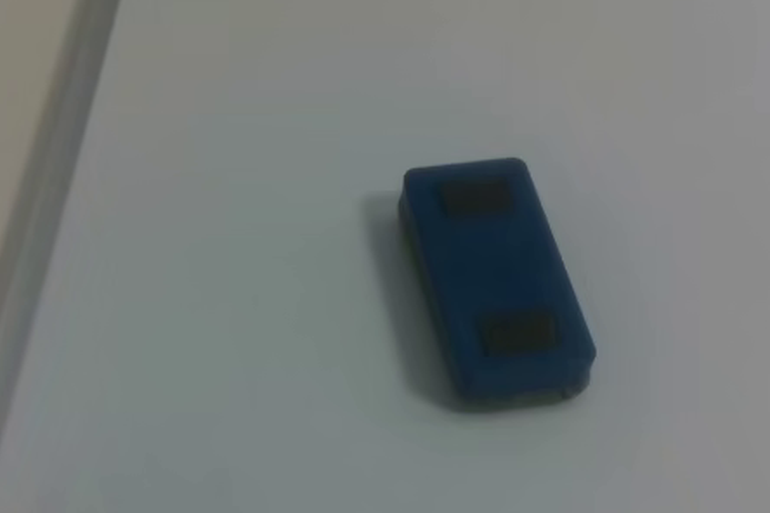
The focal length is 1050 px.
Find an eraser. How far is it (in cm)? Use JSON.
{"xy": [495, 283], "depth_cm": 43.1}
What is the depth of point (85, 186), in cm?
47.6
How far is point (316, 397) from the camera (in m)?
0.429
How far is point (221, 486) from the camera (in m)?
0.408
